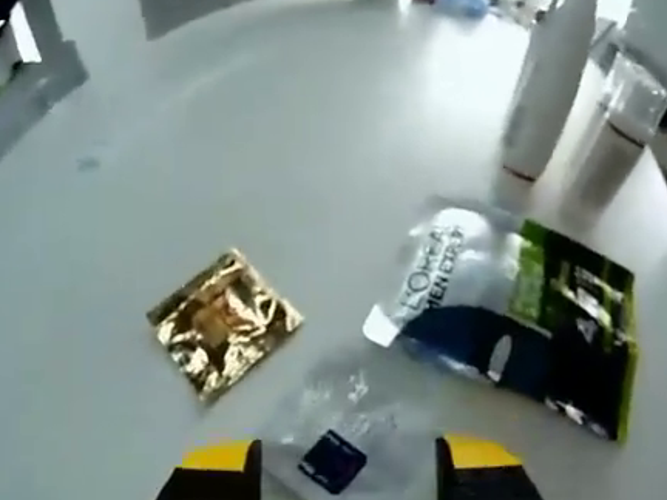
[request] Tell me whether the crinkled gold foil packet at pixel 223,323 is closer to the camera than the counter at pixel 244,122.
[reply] yep
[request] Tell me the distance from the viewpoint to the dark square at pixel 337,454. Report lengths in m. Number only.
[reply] 0.115
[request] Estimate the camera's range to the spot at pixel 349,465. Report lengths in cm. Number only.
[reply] 11.2
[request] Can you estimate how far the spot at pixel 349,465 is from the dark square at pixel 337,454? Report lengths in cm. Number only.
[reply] 0.7
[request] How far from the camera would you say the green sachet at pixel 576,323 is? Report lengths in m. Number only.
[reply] 0.137
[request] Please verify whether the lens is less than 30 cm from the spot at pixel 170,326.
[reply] yep
